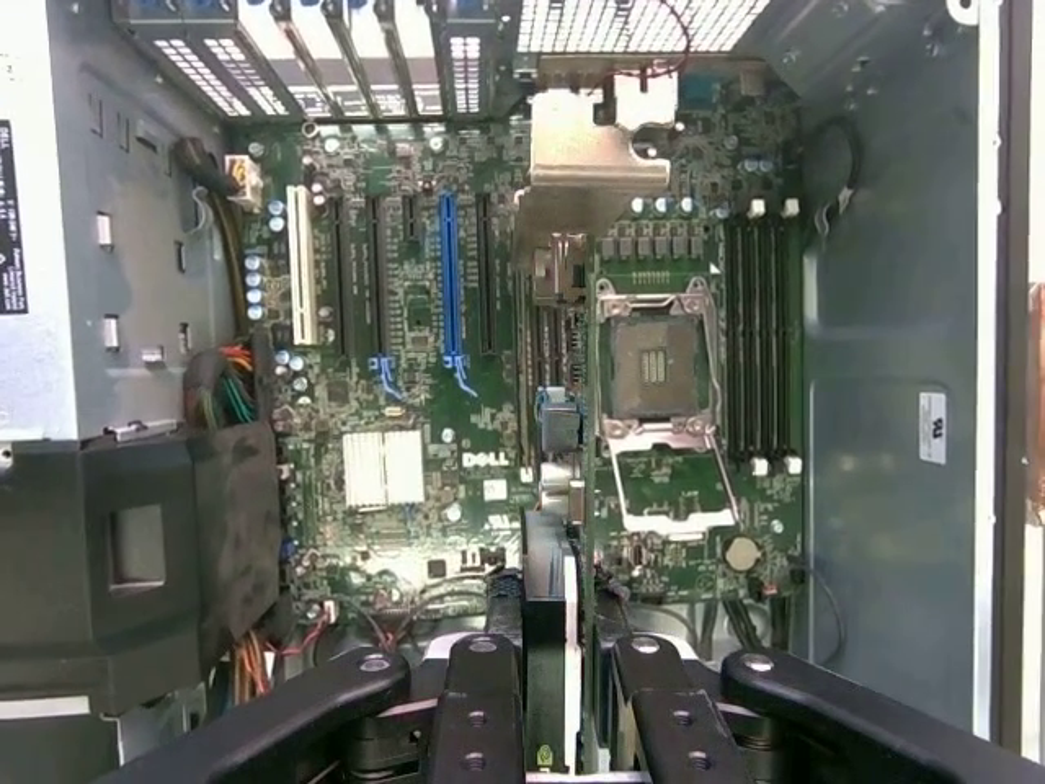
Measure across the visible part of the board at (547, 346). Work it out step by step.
True size ≈ 30.3 cm
Opposite edges: (276, 363), (801, 331)
Size in pixels = √((801 − 276)² + (363 − 331)²) = 526 px
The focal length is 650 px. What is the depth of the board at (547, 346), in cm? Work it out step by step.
Depth = focal length × true size ÷ size in pixels = 650 × 30.3 ÷ 526 = 37.4 cm
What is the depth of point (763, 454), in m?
0.37
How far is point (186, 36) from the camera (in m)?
0.26
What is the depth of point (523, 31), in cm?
30.5
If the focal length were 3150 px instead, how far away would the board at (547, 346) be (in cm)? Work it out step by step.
Depth = focal length × true size ÷ size in pixels = 3150 × 30.3 ÷ 526 = 181.5 cm
